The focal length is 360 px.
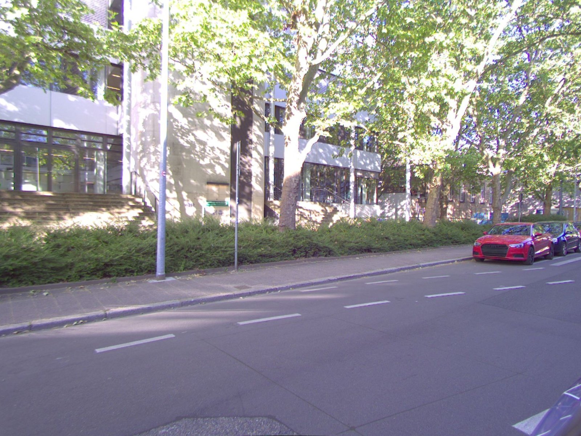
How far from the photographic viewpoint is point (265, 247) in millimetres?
10361

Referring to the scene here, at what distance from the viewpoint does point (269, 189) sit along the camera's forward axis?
2116 centimetres

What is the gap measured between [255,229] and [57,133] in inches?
700

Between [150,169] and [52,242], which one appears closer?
[52,242]

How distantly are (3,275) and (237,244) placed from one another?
15.8 feet

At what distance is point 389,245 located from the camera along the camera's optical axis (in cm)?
1395

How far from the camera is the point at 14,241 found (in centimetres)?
694

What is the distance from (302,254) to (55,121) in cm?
1467

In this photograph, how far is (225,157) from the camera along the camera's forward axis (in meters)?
18.3

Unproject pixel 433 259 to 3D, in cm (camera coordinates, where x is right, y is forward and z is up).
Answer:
(493, 1258, -137)

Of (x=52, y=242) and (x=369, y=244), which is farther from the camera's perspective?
(x=369, y=244)

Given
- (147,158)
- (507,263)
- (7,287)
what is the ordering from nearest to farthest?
(7,287)
(507,263)
(147,158)

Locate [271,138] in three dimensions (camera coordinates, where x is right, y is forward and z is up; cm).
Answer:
(-112, 2142, 452)

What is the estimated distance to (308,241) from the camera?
11220 mm

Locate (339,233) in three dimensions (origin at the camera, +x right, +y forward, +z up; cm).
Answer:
(178, 1316, -54)

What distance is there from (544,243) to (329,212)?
11.6m

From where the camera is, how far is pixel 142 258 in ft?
26.2

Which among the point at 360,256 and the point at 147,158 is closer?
the point at 360,256

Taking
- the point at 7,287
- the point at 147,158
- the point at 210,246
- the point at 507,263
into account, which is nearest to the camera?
the point at 7,287

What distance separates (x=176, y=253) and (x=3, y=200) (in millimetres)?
8378

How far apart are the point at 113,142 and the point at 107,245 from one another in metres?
15.6

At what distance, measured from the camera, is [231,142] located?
1857 centimetres

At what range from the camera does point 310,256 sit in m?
11.2
